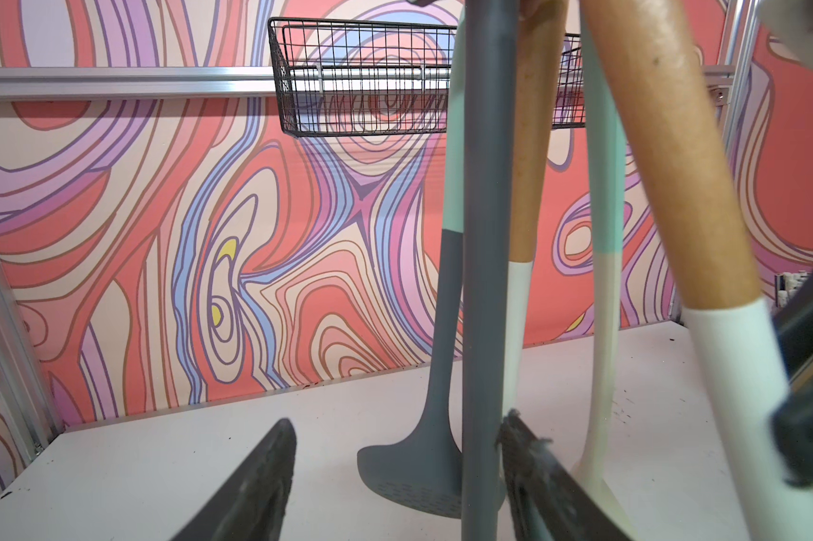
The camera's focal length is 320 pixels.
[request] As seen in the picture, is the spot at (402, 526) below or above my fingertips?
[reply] In the picture, the spot at (402, 526) is below the fingertips.
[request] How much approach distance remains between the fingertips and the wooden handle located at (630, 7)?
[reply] It's 3.5 centimeters.
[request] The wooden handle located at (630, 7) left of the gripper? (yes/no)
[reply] no
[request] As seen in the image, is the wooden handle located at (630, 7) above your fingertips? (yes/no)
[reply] Yes.
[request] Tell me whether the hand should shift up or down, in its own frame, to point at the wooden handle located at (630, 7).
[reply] It's up in the gripper's frame.
